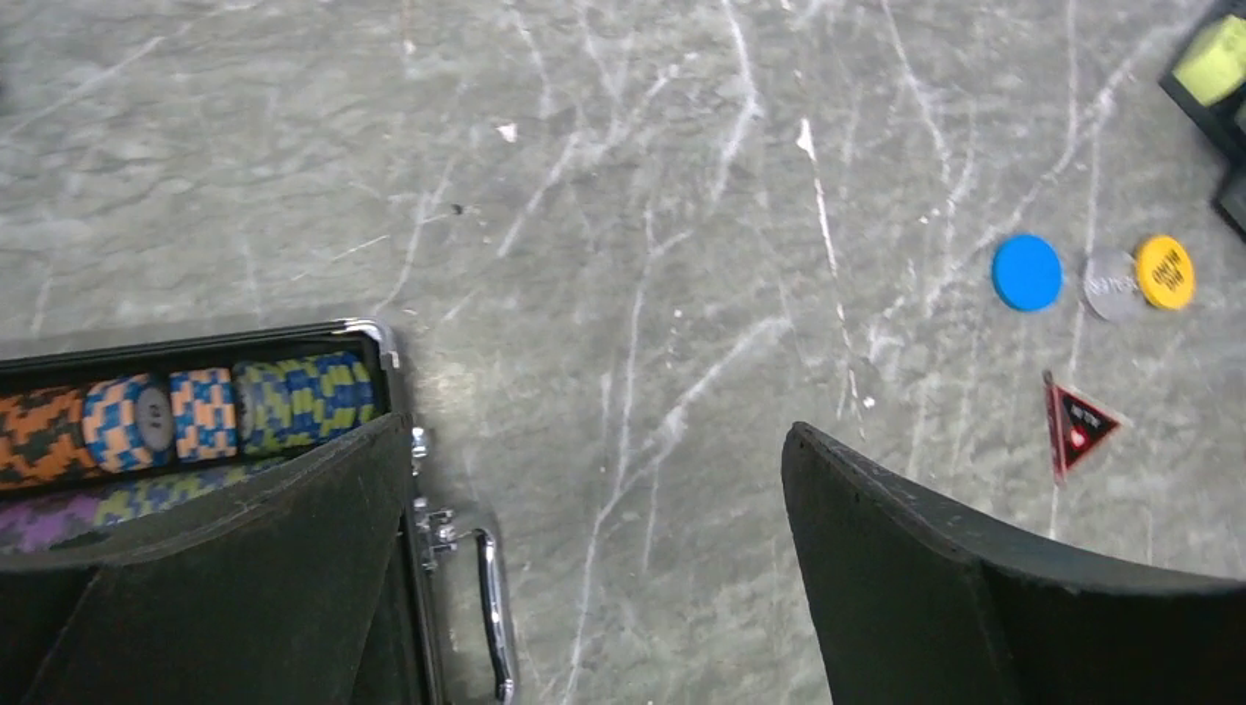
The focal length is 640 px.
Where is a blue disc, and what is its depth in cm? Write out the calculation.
Position in the image: (1027, 275)
Opposite edges: (1027, 234), (1027, 310)
Size in pixels = 310 - 234 = 76 px
True size ≈ 5.0 cm
Depth = focal length · true size / size in pixels = 640 · 5.0 / 76 = 42.1 cm
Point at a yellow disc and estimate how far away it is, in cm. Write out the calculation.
Position in the image: (1165, 265)
Opposite edges: (1162, 235), (1169, 309)
Size in pixels = √((1169 - 1162)² + (309 - 235)²) = 74 px
True size ≈ 5.1 cm
Depth = focal length · true size / size in pixels = 640 · 5.1 / 74 = 44.1 cm
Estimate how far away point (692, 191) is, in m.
0.365
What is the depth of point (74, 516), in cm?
24.9
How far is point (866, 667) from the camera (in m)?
0.097
